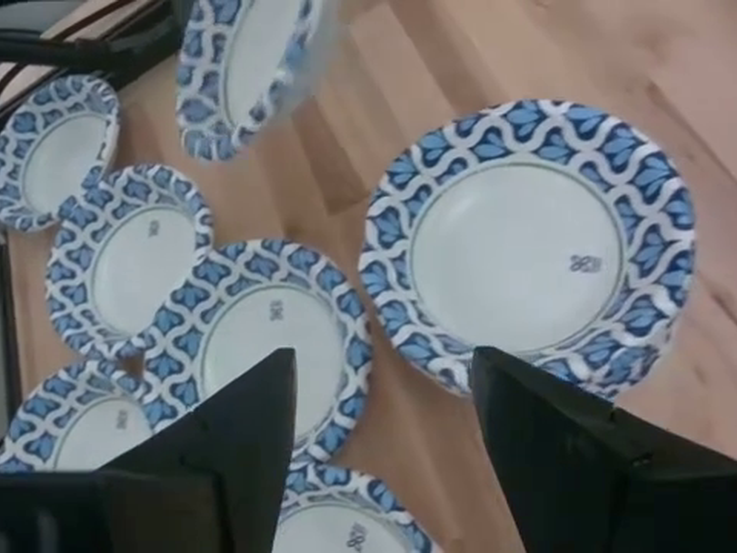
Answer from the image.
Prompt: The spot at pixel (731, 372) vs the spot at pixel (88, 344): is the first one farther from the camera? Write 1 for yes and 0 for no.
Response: 0

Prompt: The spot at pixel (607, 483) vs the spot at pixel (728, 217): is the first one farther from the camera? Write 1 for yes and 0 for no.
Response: 0

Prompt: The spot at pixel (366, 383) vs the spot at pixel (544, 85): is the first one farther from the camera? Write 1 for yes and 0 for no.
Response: 0

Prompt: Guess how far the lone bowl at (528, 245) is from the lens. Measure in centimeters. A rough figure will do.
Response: 33

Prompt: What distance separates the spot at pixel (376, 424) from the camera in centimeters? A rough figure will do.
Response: 37

